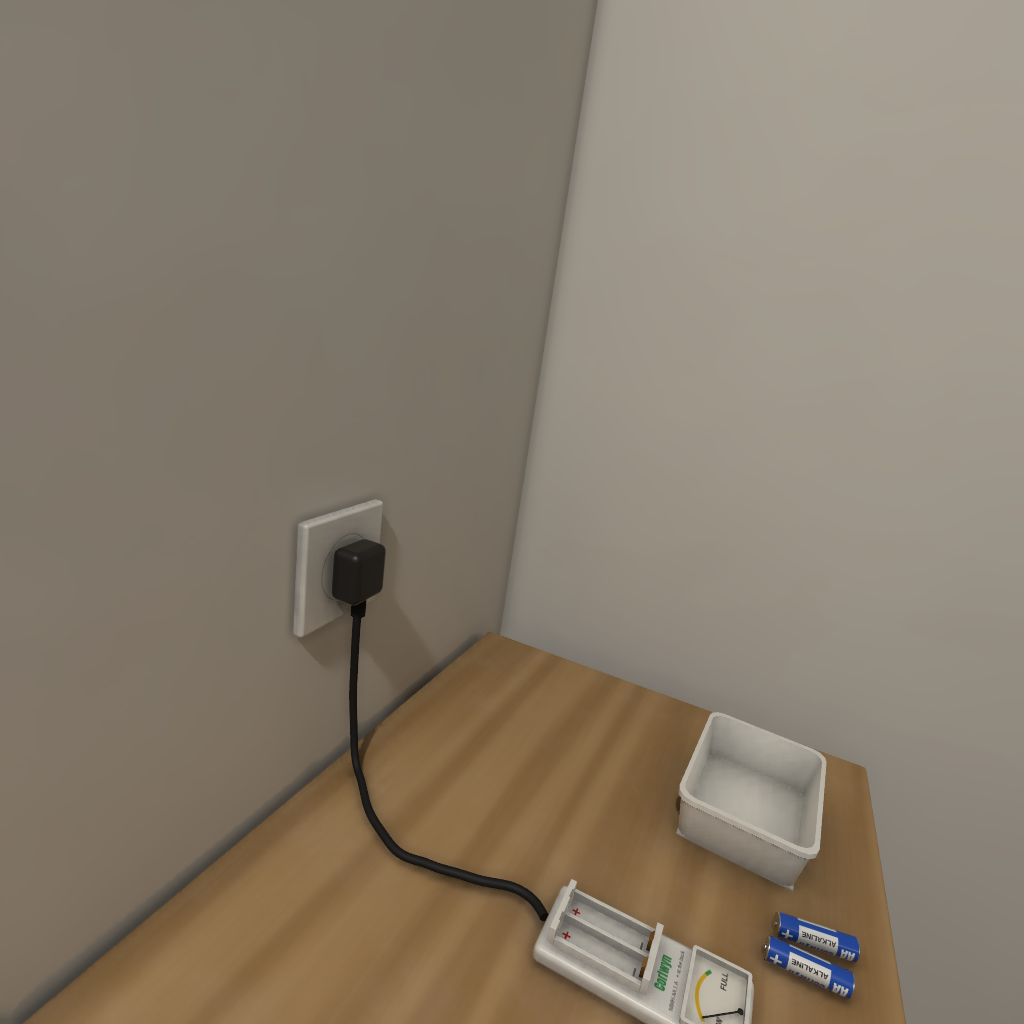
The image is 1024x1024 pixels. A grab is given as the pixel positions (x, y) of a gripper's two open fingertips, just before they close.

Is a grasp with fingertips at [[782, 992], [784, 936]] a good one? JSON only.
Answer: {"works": false, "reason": "blocked"}

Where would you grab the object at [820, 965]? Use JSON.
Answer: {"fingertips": [[750, 950], [860, 995]]}

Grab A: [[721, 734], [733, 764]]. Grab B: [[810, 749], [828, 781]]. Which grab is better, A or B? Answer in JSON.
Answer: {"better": "A", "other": "misses"}

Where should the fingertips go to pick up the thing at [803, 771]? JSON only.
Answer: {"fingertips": [[786, 819], [827, 837]]}

